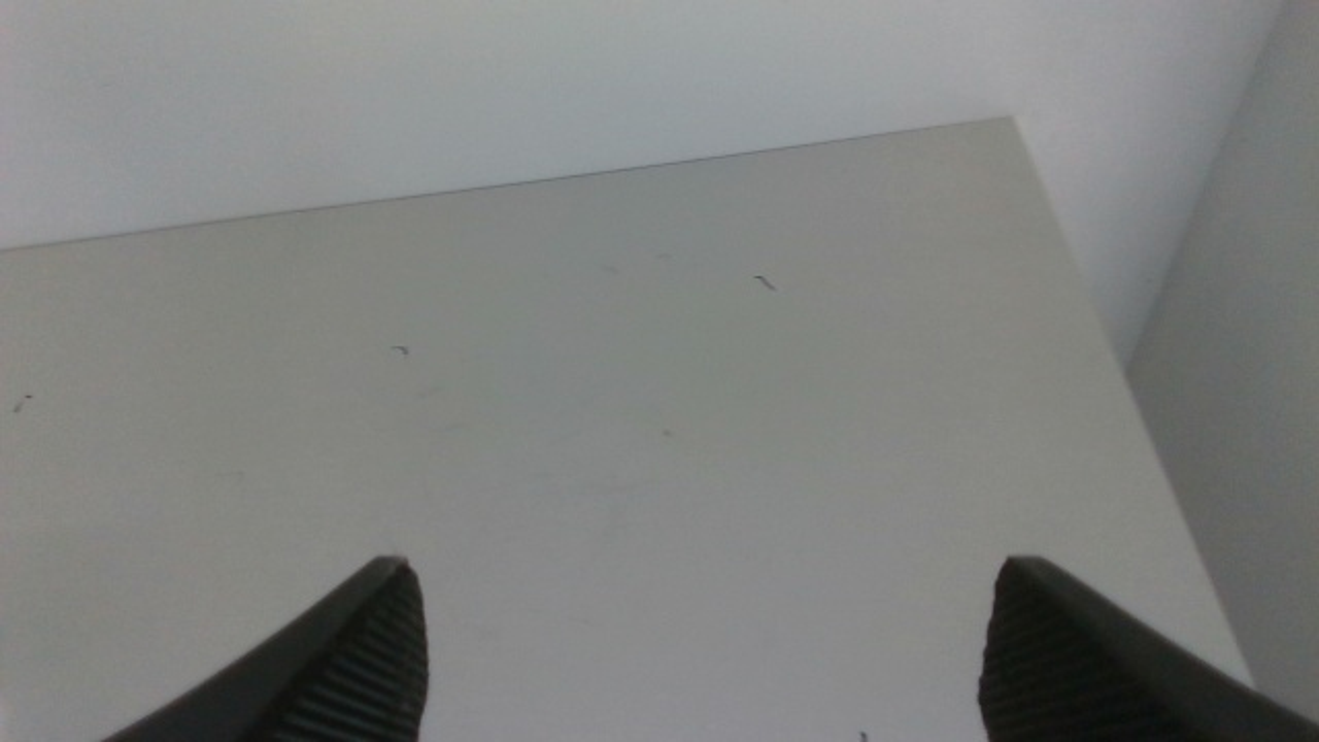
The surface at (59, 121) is 9 cm above the table.
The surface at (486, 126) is 5 cm above the table.
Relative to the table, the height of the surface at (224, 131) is 6 cm.
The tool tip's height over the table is 28 cm.
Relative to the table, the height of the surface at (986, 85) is 3 cm.
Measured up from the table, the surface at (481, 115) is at 5 cm.
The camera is 39 cm above the table.
